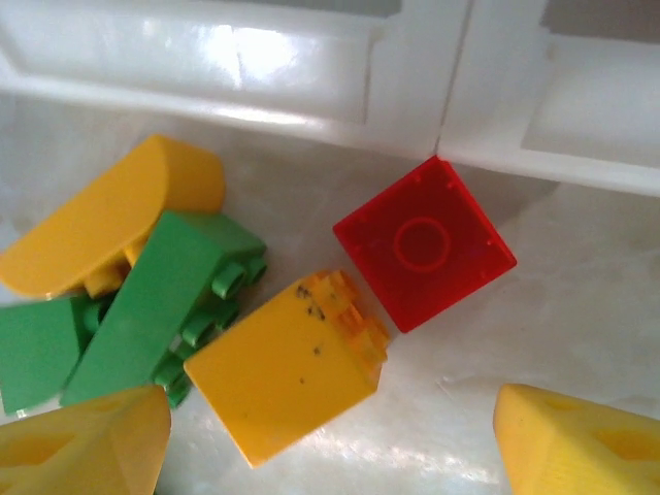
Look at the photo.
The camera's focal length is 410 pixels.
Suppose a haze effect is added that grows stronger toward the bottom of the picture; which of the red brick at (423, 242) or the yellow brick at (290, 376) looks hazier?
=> the yellow brick
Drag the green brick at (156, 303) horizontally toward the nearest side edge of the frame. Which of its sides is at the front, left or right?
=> left
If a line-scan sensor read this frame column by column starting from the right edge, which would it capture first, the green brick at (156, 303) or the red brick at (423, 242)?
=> the red brick
